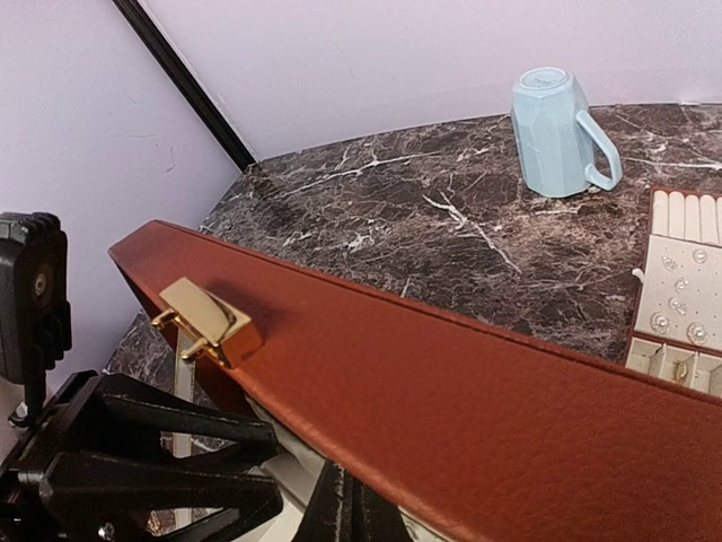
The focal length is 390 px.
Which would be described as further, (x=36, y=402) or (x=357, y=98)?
(x=357, y=98)

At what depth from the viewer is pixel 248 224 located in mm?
605

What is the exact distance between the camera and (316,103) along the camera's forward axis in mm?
639

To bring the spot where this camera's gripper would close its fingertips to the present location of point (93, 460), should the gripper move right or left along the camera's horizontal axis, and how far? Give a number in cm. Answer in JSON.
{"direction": "left", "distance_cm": 8.5}

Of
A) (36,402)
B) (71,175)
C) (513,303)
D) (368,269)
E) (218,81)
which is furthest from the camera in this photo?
(218,81)

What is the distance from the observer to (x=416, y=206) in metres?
0.435

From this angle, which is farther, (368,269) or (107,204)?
(107,204)

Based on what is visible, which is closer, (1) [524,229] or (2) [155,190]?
(1) [524,229]

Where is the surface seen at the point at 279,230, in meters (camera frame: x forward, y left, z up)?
(0.545, 0.102, 0.058)

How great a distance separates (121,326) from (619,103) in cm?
88.1

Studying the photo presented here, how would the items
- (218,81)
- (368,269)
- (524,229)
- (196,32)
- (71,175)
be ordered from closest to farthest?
(524,229) → (368,269) → (71,175) → (196,32) → (218,81)

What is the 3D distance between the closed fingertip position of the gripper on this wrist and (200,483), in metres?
0.052

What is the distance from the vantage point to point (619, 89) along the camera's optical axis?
389 mm

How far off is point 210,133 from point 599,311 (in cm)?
78.9

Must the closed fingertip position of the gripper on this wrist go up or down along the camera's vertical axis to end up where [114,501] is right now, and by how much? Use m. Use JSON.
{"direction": "down", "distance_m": 0.019}

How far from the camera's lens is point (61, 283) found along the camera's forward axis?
0.121 metres

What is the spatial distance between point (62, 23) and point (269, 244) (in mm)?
589

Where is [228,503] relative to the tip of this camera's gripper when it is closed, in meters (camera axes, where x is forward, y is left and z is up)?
(0.014, 0.041, -0.024)

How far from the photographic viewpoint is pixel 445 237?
0.381 m

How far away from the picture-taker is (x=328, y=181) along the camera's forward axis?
1.869 ft

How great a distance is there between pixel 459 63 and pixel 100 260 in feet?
2.187

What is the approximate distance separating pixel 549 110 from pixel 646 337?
200 millimetres

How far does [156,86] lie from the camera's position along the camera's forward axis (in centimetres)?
65.1

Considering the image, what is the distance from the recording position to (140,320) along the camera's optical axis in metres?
0.583

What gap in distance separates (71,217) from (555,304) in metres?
0.703

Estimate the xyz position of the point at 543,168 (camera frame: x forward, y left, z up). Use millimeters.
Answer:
(326, -182, 97)

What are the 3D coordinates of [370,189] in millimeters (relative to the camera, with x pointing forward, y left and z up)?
(501, -26, 109)
